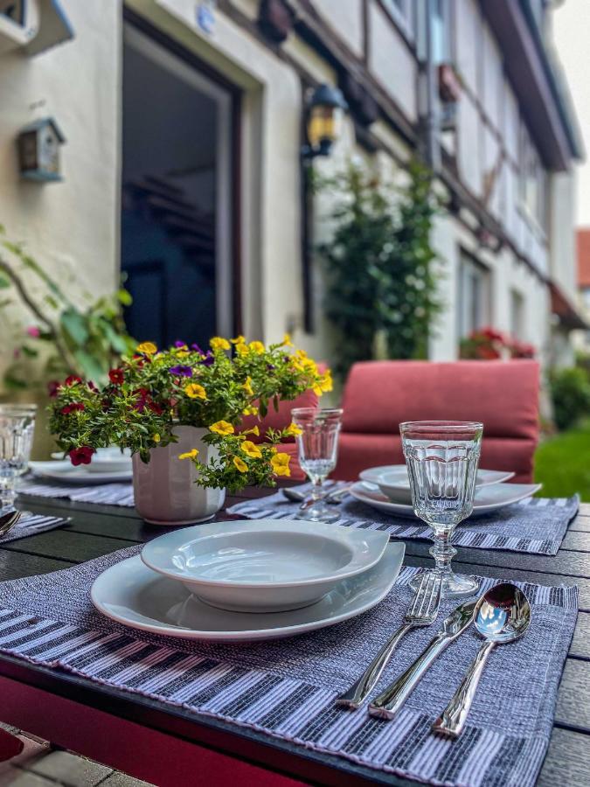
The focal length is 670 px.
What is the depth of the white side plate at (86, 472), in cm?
129.0
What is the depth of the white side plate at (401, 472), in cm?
114.1
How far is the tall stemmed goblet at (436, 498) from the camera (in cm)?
67.8
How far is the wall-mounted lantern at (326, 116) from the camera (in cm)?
345.3
